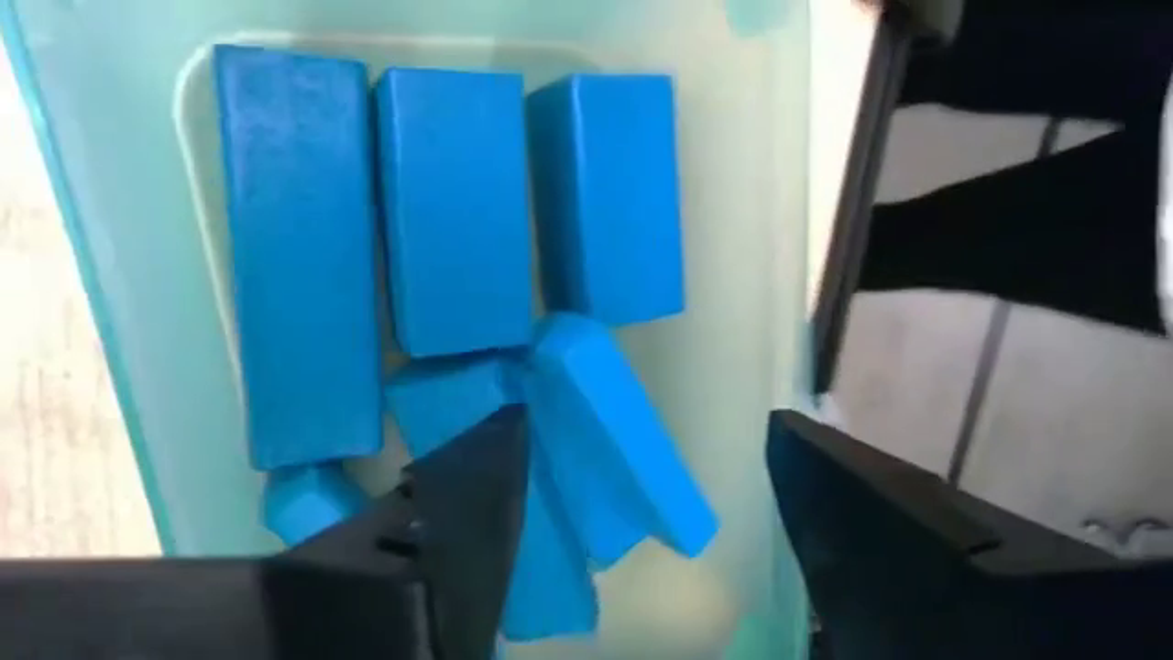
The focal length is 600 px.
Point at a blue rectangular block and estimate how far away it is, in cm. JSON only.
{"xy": [616, 446], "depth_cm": 14.3}
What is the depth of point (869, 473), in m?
0.077
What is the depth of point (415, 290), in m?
0.130
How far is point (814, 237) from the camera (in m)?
0.220
